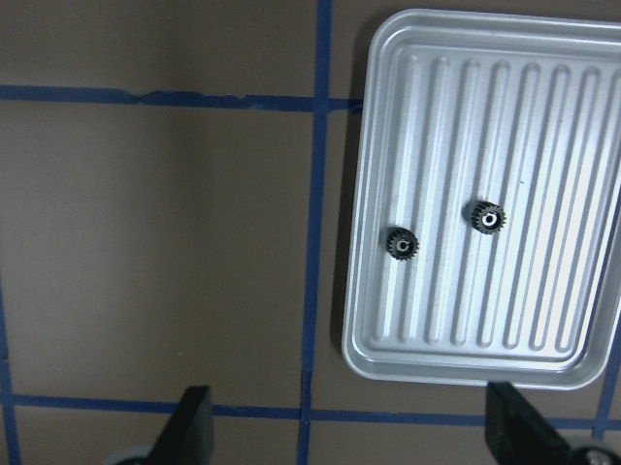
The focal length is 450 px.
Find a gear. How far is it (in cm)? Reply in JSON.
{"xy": [402, 242], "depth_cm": 31.9}
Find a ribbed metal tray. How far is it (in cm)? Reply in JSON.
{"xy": [495, 108], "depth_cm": 30.3}
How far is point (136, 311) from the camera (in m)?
0.342
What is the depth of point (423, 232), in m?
0.324
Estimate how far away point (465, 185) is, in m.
0.316
